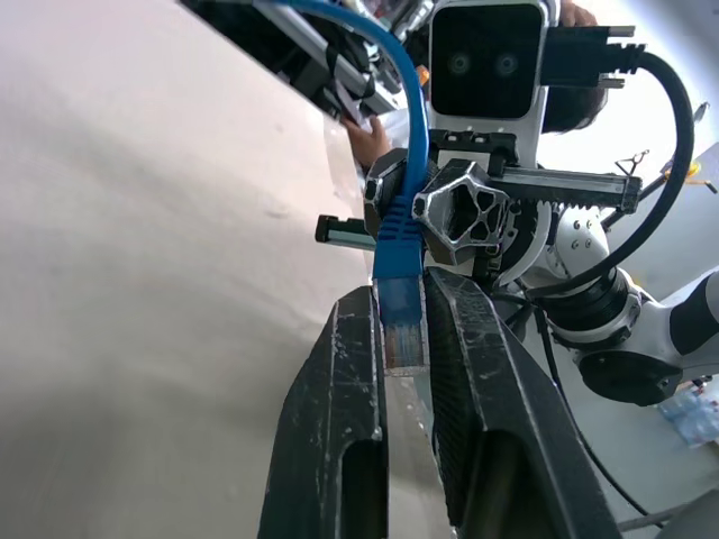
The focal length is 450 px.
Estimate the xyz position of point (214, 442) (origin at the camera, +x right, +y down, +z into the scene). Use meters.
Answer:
(-0.052, 0.062, 0.158)

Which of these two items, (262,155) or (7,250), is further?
(262,155)

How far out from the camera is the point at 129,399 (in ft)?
0.49

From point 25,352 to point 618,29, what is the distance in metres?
0.22

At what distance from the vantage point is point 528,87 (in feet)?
0.50

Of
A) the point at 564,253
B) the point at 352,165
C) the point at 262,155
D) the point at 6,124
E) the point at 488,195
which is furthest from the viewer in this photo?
the point at 352,165

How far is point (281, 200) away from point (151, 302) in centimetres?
15.3

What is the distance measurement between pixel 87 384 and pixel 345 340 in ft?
0.38

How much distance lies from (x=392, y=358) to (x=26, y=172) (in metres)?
0.18

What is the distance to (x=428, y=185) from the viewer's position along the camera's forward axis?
107 mm

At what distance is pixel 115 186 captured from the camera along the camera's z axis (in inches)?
8.45

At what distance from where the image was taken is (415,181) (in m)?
0.11

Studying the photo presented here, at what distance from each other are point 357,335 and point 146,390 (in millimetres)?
116

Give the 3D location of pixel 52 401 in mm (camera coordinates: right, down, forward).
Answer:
(-93, 40, 133)

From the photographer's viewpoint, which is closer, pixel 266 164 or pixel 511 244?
pixel 511 244

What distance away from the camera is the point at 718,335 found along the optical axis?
0.867 feet

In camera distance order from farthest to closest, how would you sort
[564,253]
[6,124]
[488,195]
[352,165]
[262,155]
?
[352,165] > [262,155] > [564,253] > [6,124] > [488,195]

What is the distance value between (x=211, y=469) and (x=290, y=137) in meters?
0.32

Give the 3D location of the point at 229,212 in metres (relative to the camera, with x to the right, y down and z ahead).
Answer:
(-0.078, -0.035, 0.267)

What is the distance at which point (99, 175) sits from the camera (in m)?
0.21

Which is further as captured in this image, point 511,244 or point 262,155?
point 262,155

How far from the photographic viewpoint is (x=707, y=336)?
0.27 meters

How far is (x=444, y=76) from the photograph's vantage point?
16.6cm
